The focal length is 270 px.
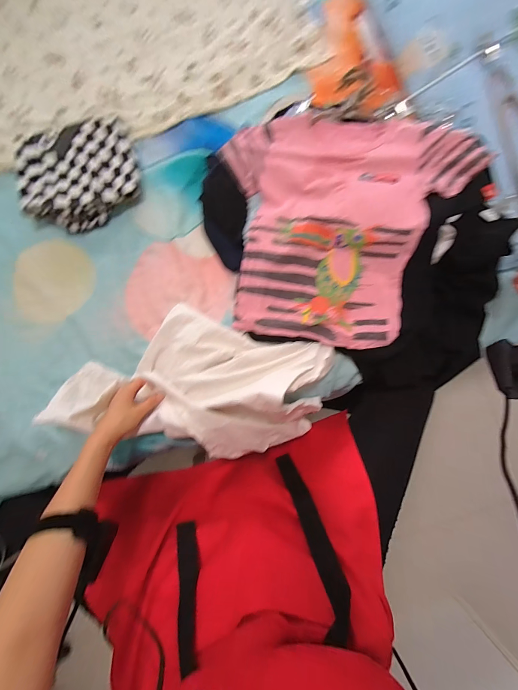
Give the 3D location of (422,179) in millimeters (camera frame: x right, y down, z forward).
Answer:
(257, -260, 432)

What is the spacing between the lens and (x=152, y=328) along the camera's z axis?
525 millimetres

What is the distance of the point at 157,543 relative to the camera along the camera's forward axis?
17.72 inches

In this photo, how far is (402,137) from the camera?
0.449 m

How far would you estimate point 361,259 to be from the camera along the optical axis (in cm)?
45.9

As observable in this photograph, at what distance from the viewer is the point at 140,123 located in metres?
0.559

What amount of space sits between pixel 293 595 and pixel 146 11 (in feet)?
3.728

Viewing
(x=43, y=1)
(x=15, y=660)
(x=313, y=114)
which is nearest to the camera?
(x=15, y=660)

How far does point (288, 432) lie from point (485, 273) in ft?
1.480

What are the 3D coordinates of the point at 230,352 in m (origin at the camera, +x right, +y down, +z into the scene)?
(-0.051, 0.014, 0.484)

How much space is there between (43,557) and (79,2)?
1092mm

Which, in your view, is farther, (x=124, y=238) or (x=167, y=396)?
(x=124, y=238)

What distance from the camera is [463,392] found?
853 mm

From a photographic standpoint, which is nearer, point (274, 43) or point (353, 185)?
point (353, 185)

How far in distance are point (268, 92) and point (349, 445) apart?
0.719 meters

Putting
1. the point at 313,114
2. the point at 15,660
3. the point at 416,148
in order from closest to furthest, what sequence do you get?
1. the point at 15,660
2. the point at 416,148
3. the point at 313,114

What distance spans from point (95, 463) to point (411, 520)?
39.51 inches

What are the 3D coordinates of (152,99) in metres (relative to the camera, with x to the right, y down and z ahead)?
(-0.222, -0.513, 0.573)

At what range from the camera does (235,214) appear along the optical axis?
519mm

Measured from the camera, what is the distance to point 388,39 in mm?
564

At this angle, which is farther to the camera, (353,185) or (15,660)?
(353,185)

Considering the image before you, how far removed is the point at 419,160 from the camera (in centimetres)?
43.6

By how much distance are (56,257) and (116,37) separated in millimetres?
523
